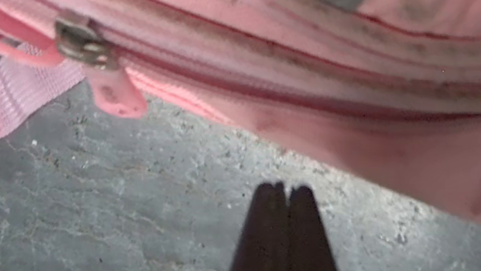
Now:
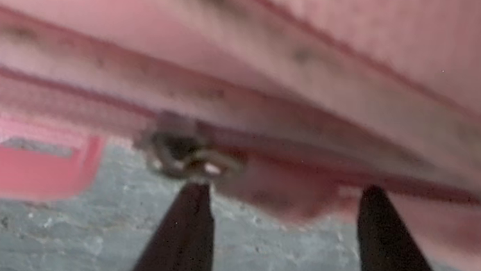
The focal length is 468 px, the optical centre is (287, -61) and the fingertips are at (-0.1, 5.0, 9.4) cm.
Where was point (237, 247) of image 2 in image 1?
[226, 191]
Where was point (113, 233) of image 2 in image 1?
[131, 175]
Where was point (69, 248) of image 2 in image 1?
[100, 188]
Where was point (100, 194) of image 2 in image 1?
[121, 140]
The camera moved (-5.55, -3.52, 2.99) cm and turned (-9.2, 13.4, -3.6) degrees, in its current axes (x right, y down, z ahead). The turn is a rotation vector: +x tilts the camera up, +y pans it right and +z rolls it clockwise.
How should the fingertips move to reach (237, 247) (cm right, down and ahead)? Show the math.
Match in image 1: (226, 191)
Lens distortion: small
With the camera's turn undone = (226, 191) rotated by (9.2, -13.4, 3.6) degrees = (104, 105)
Parallax in y = 105 - 247 = -142 px
Pixels from centre = 105 - (-61) = 166 px
Depth = (focal length * move down - pixels from centre * move ahead) / parallax = (468 * (-3.52) - 166 * 2.99) / (-142) = (-1647.36 - 496.34) / (-142) = -2143.7 / (-142) = 15.1 cm
Right of the camera ≈ -1.6 cm
Down from the camera ≈ 9.3 cm
From the fingertips = (right, down, depth) - fingertips = (-1.6, 9.3, 15.1) - (-0.1, 5.0, 9.4) = (-1.5, 4.3, 5.7) cm
Between the fingers? no
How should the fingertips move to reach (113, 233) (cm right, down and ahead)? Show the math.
Match in image 1: (131, 175)
Lens distortion: small
With the camera's turn undone = (131, 175) rotated by (9.2, -13.4, 3.6) degrees = (-1, 94)
Parallax in y = 94 - 233 = -139 px
Pixels from centre = 94 - (-61) = 155 px
Depth = (focal length * move down - pixels from centre * move ahead) / parallax = (468 * (-3.52) - 155 * 2.99) / (-139) = (-1647.36 - 463.45) / (-139) = -2110.81 / (-139) = 15.2 cm
Right of the camera ≈ -5.6 cm
Down from the camera ≈ 8.9 cm
From the fingertips = (right, down, depth) - fingertips = (-5.6, 8.9, 15.2) - (-0.1, 5.0, 9.4) = (-5.5, 3.9, 5.8) cm
Between the fingers? no
